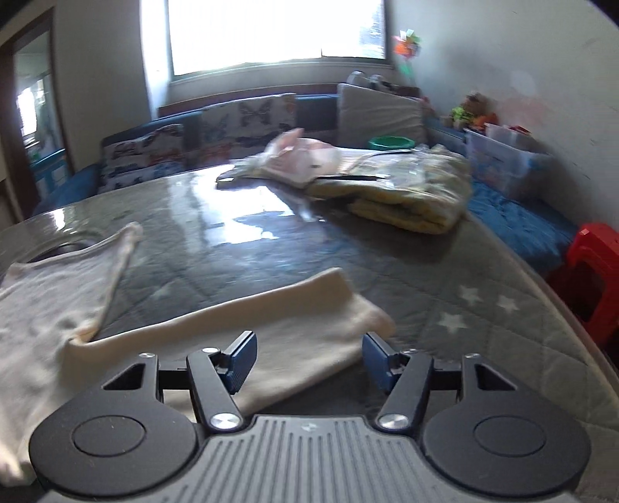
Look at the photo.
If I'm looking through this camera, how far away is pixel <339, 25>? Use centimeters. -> about 202.0 cm
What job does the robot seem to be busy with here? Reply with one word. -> Folding
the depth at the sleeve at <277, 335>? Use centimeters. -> about 18.7 cm
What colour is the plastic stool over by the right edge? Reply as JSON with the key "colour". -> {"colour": "red"}
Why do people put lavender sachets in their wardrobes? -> To add scent and deter moths
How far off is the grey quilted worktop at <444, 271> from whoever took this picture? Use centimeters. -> about 24.2 cm
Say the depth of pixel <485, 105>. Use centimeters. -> about 131.9 cm
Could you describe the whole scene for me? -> A black gripper is held over a grey quilted surface where a pale beige piece of clothing is spread out. Further back are a folded yellowish cloth, a plastic bag and a small green item, with patterned cushions and a bright window behind them. A clear plastic bin, some toys and a low stool sit along the right side.
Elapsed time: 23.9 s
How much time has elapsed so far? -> So far, 23.9 seconds have elapsed.
